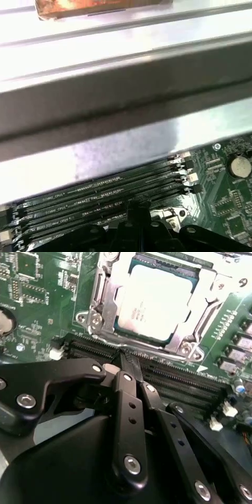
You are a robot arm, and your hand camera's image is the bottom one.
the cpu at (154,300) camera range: 13.8 cm
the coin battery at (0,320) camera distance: 16.5 cm
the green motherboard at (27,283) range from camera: 15.0 cm
